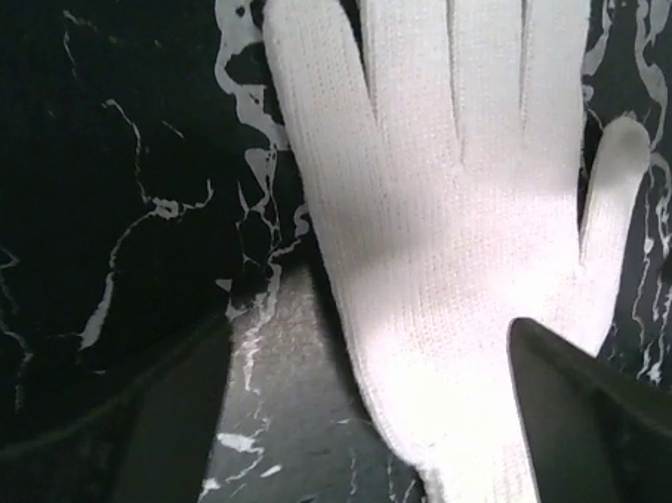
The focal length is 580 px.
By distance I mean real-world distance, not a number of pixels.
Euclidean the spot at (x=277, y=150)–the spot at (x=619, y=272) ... 0.154 m
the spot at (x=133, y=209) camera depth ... 0.143 m
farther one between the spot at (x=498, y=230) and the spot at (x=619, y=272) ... The spot at (x=619, y=272)
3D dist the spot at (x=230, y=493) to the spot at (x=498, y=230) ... 0.119 m
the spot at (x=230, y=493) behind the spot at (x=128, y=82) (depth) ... 0.035 m
